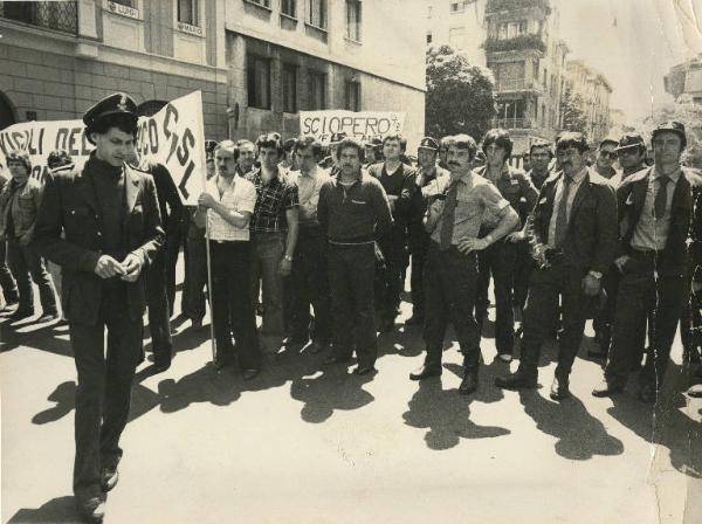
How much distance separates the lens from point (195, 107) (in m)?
4.51

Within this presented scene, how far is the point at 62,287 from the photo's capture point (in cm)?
293

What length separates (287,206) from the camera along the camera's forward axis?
506 centimetres

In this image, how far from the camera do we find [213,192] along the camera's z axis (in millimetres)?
4820

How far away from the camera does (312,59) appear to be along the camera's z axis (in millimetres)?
17141

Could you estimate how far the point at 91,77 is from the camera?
12.5 meters

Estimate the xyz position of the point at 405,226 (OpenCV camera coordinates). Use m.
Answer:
(0.57, -0.37, 6.37)

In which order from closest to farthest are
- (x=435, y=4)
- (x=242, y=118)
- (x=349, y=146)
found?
(x=435, y=4) → (x=349, y=146) → (x=242, y=118)

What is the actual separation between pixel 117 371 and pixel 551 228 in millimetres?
3059

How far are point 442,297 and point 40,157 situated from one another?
486 cm

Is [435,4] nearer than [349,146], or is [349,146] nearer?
[435,4]

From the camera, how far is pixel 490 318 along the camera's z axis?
6.80 metres

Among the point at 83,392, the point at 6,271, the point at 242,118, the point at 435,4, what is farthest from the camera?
the point at 242,118

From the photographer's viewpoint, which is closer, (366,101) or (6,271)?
(6,271)

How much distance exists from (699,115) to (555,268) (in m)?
1.68

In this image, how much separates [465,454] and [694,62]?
232 centimetres

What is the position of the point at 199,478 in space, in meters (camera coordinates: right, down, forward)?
(-0.80, 1.15, 3.23)

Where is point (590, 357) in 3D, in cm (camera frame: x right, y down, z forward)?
(212, 84, 541)

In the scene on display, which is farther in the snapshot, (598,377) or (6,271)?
(6,271)

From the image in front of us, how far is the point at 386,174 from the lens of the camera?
6309mm

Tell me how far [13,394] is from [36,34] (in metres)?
9.19

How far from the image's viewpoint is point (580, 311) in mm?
4340

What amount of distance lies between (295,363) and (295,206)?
4.32 feet
